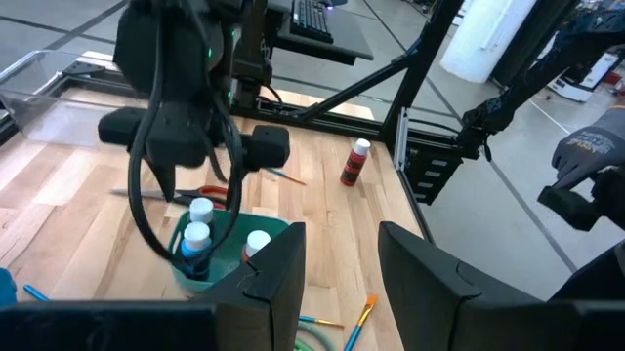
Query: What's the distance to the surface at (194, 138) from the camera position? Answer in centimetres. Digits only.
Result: 26.4
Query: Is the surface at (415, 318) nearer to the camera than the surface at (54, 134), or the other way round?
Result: surface at (415, 318)
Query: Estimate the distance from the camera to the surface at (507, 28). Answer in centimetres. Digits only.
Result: 361.9
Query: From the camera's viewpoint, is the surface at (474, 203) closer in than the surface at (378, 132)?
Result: nope
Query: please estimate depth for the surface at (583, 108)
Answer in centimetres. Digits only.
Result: 482.5
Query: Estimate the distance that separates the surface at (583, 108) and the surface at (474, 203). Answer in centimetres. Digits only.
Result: 415.1
